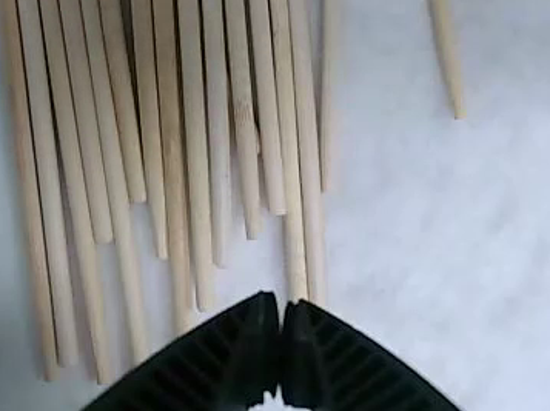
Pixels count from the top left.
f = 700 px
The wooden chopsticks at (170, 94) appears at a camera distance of 7.9 inches.
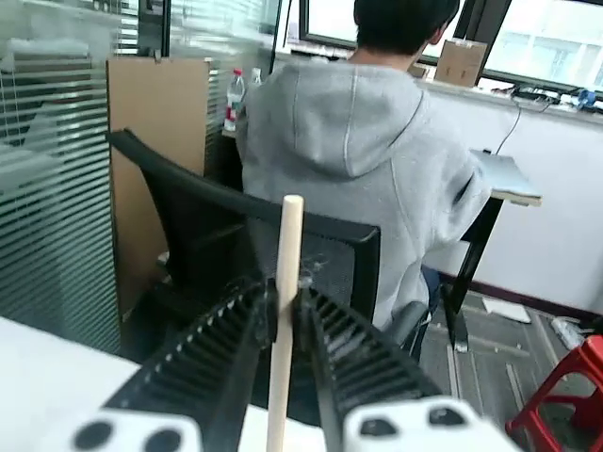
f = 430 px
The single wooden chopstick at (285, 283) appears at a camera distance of 5.2 inches.
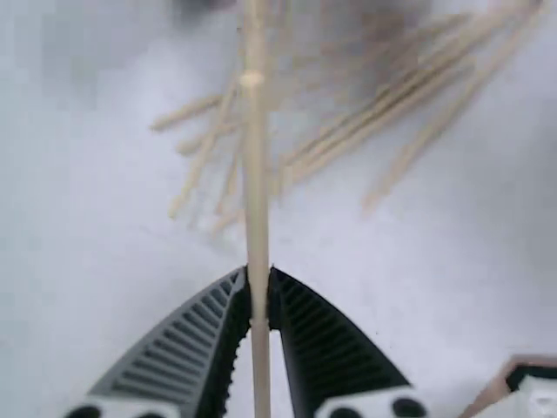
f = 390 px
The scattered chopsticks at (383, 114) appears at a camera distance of 9.0 inches.
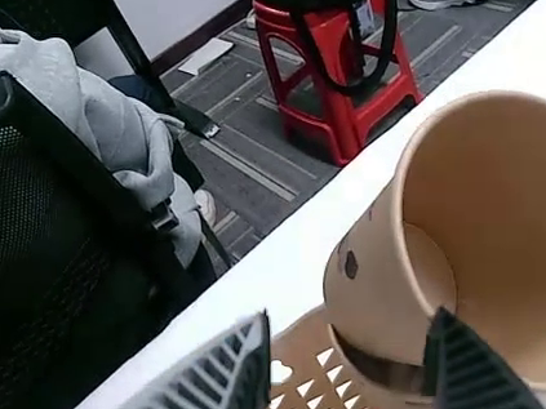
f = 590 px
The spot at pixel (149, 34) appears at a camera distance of 84.2 inches.
